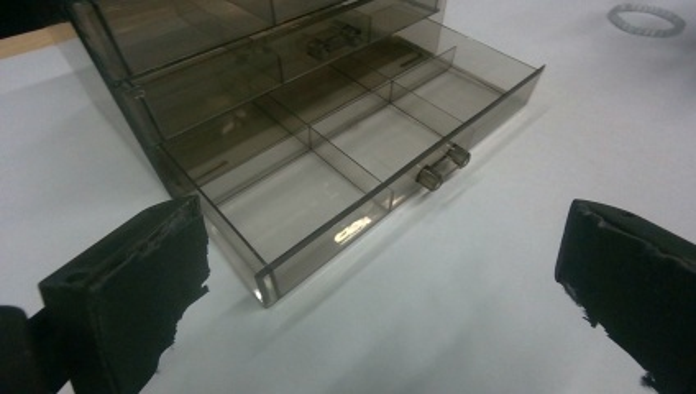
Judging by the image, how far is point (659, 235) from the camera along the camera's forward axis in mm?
66

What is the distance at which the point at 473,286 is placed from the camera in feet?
0.54

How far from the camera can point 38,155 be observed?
21.6cm

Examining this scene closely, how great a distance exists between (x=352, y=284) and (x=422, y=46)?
21.8 cm

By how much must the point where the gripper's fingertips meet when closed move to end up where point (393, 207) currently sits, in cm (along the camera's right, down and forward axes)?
(1.4, -0.1, 7.8)

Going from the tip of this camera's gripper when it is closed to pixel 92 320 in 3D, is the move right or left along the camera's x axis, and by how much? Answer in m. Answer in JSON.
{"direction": "left", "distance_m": 0.048}

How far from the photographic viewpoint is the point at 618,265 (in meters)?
0.07

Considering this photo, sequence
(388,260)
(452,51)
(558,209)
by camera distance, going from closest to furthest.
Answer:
(388,260)
(558,209)
(452,51)

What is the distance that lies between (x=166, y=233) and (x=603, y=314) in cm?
9.0

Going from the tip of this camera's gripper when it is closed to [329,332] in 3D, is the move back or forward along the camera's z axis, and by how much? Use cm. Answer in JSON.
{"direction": "forward", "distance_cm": 3.7}

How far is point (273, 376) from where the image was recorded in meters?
0.14

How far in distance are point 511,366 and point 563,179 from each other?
120 mm

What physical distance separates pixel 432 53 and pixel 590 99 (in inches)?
4.86

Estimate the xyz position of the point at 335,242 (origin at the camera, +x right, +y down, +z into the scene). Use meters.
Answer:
(-0.005, 0.021, 0.164)

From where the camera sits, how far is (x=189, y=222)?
2.95 inches

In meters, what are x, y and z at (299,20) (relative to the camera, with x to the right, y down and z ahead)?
(-0.024, -0.092, 0.186)

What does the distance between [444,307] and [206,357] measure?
10.2cm

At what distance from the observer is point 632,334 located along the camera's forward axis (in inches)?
2.65

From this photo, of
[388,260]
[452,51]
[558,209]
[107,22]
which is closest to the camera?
[107,22]

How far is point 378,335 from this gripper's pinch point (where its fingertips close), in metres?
0.06

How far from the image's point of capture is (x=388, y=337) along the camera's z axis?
5.85 inches

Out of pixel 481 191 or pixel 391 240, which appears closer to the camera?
pixel 391 240

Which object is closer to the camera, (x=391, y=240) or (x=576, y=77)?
(x=391, y=240)

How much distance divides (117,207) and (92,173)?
1.38 inches

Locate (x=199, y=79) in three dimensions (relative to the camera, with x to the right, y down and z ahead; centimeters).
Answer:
(-6.9, -5.5, 16.6)

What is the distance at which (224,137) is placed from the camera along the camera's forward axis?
0.750ft

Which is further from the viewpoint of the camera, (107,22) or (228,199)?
(228,199)
